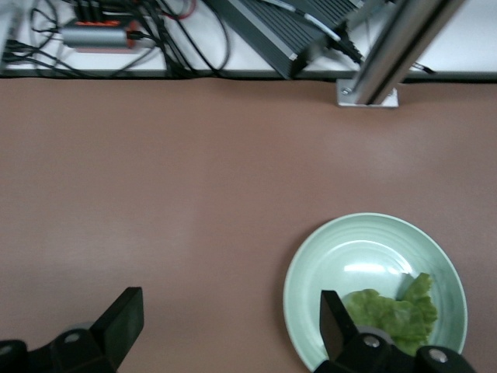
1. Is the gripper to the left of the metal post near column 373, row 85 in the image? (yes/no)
Yes.
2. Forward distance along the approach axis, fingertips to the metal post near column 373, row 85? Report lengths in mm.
216 mm.
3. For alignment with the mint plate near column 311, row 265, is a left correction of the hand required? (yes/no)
No.
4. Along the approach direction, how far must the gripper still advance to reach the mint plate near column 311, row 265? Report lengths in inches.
7 in.
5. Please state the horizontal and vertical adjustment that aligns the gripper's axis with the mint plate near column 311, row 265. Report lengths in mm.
Right: 80 mm / down: 42 mm.
